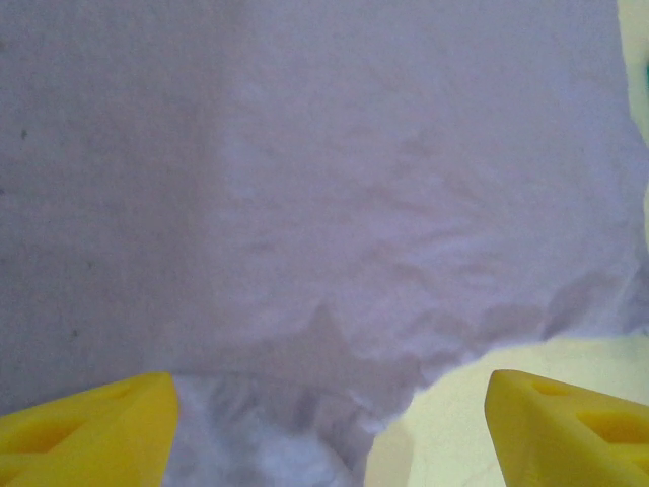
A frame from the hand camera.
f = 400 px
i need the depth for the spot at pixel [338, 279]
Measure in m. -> 0.217 m.
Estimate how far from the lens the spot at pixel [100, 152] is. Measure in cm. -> 16.2 cm.
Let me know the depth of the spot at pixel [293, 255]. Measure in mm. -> 204 mm.
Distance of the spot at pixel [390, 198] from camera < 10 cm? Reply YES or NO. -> NO.
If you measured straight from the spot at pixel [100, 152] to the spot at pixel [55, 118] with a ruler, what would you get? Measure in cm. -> 2.0 cm.
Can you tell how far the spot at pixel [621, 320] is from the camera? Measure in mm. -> 393 mm.
